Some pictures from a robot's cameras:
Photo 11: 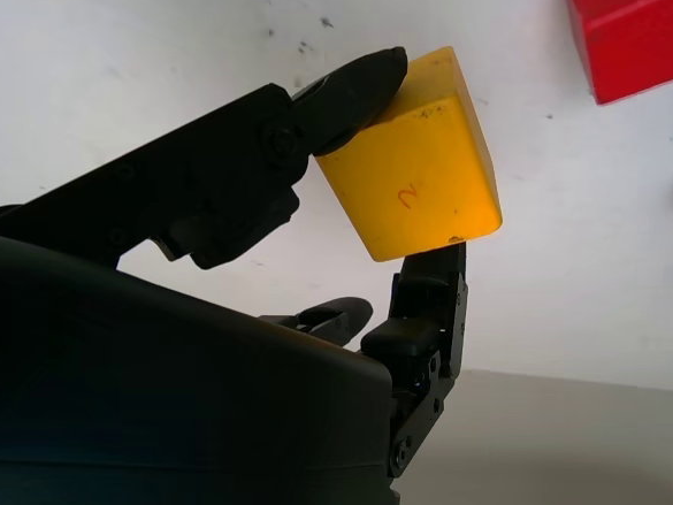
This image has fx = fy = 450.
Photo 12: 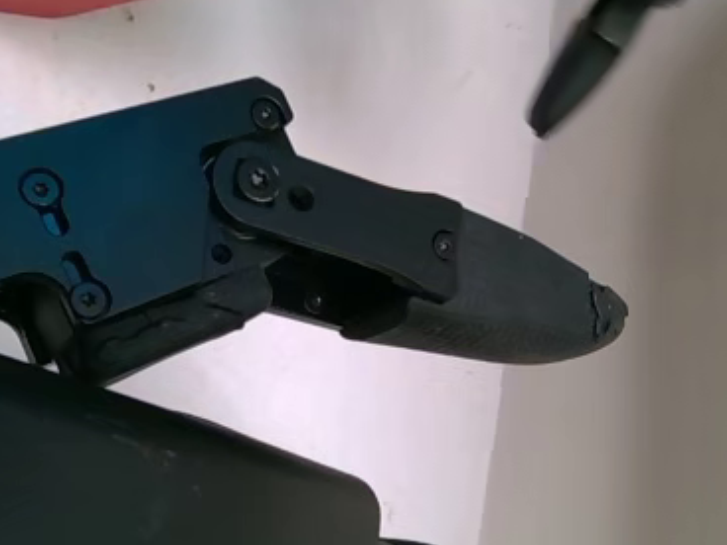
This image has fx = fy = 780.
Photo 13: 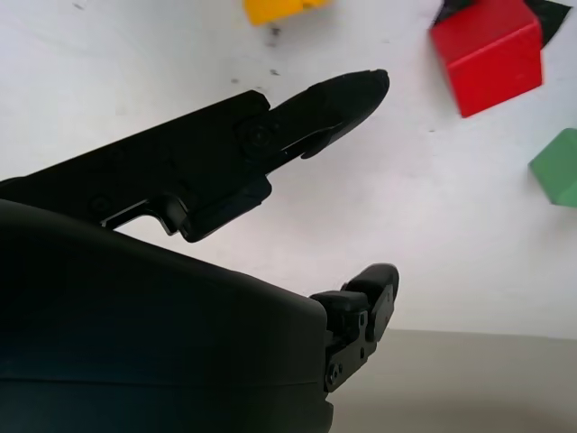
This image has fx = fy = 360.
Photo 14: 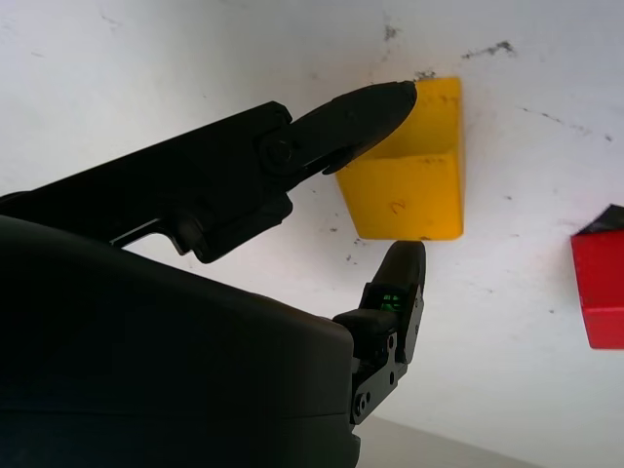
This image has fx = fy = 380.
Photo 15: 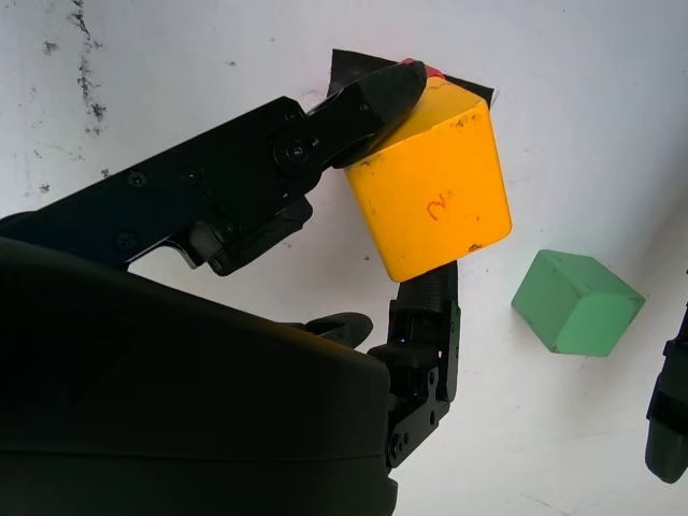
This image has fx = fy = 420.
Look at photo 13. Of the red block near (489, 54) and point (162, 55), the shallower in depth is the red block near (489, 54).
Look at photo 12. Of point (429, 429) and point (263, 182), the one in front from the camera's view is point (263, 182).
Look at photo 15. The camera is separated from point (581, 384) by 14.0 in.
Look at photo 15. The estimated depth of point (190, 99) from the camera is 7.6 in.
